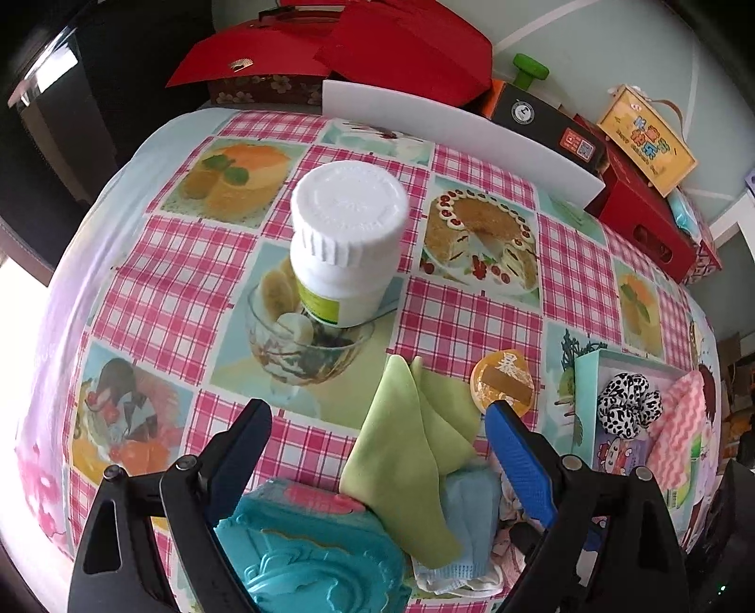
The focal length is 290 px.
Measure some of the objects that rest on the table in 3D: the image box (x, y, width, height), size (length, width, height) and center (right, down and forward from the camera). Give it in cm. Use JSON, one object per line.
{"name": "white plastic bottle", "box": [291, 161, 118, 167], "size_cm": [5.3, 4.9, 9.9], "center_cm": [-1.8, -2.3, 15.8]}

